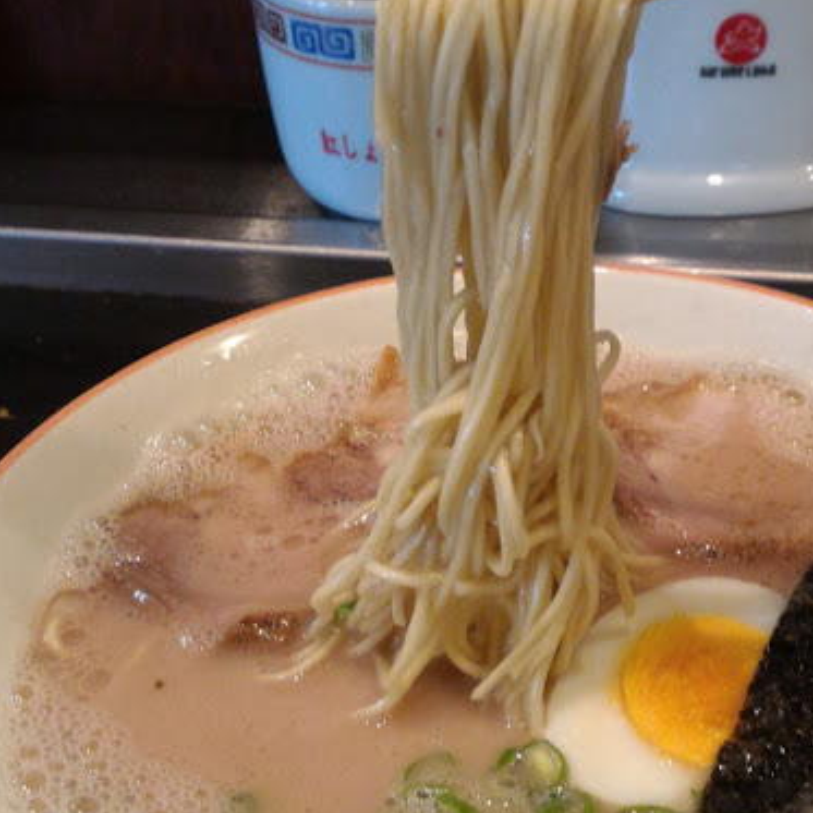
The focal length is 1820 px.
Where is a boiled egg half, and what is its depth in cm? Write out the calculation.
Location: (661, 689)
Opposite edges: (580, 787), (748, 583)
Apparent size = √((748 − 580)² + (787 − 583)²) = 264 px
True size ≈ 5.3 cm
Depth = focal length × true size ÷ apparent size = 1820 × 5.3 ÷ 264 = 36.5 cm
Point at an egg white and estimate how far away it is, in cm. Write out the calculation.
Location: (607, 720)
Opposite edges: (580, 787), (711, 578)
Apparent size = √((711 − 580)² + (787 − 578)²) = 247 px
True size ≈ 4.9 cm
Depth = focal length × true size ÷ apparent size = 1820 × 4.9 ÷ 247 = 36.1 cm
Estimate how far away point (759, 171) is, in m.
0.508
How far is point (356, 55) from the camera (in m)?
0.457
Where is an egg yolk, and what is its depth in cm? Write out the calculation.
Location: (689, 683)
Opposite edges: (650, 744), (729, 617)
Apparent size = √((729 − 650)² + (744 − 617)²) = 150 px
True size ≈ 3.0 cm
Depth = focal length × true size ÷ apparent size = 1820 × 3.0 ÷ 150 = 36.4 cm
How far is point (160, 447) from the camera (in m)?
0.424
